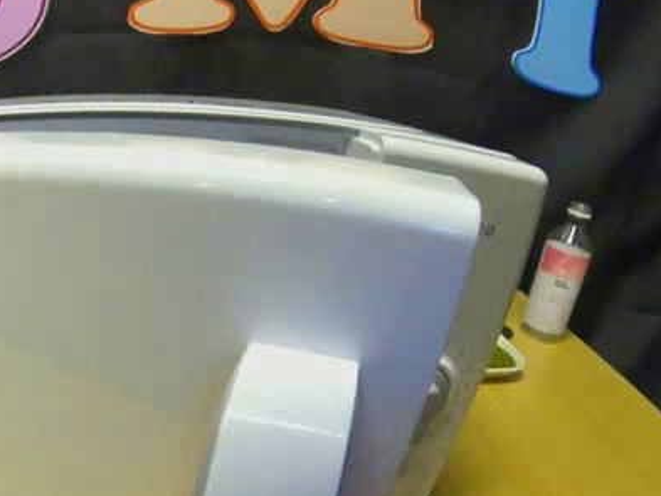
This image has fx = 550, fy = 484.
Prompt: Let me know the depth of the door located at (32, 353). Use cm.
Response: Roughly 9.0 cm from the viewpoint.

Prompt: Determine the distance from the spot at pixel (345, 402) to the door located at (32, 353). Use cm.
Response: That's roughly 6.0 cm.

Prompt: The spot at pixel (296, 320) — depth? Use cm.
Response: It's about 8.5 cm away.

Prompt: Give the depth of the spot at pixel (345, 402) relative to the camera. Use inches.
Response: 3.1 in.

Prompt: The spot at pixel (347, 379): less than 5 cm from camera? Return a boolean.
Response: False

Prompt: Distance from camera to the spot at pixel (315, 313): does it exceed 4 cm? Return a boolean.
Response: True

